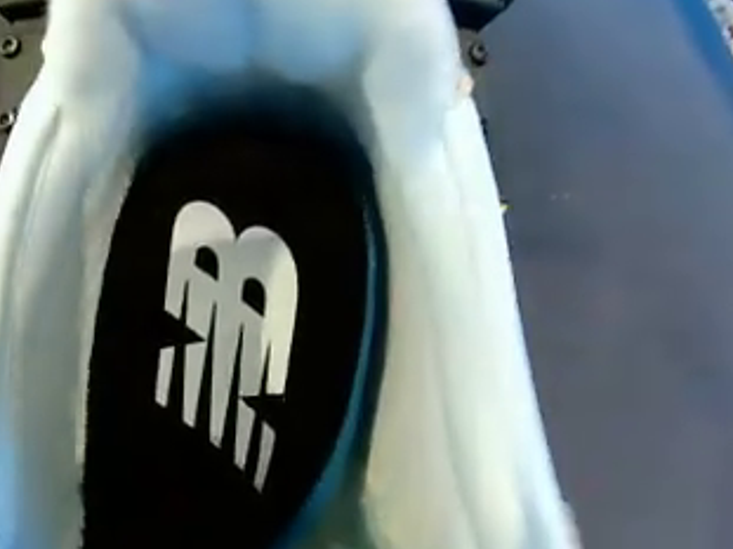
Determine whether the surface at <580, 425> is positioned farther from the camera than the surface at <503, 60>. Yes or no? No
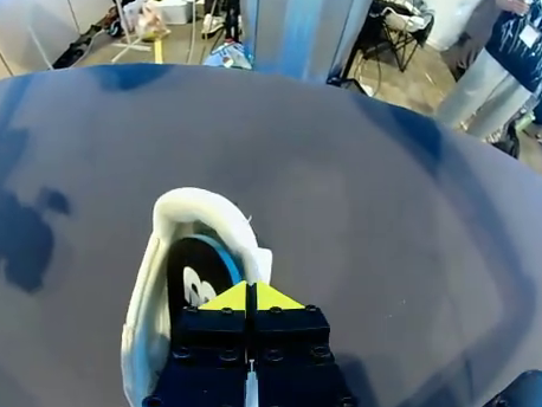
Determine whether the surface at <381, 14> is positioned farther from the camera than the insole @ <193, 278>. Yes or no? Yes
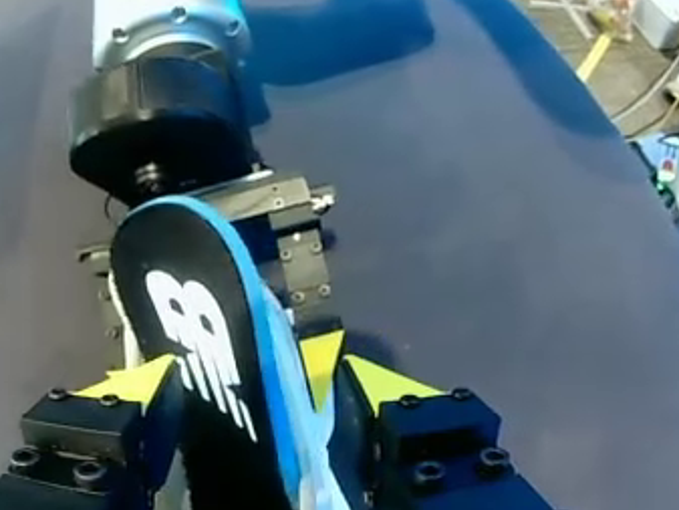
Determine whether the surface at <337, 87> is positioned farther from the camera than the surface at <599, 206>. Yes or no? Yes
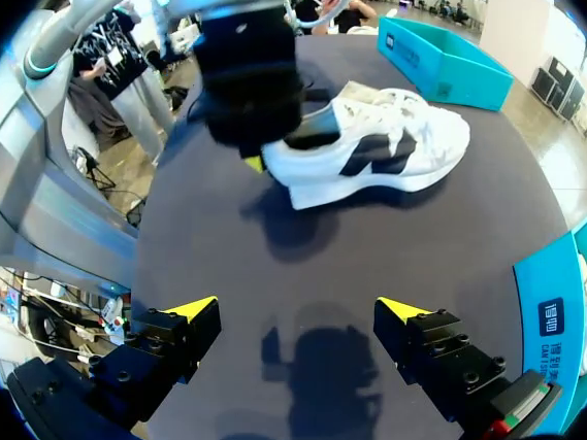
Determine whether the white shoe @ <377, 155> is positioned farther from the camera than the surface at <416, 77>. Yes or no? No
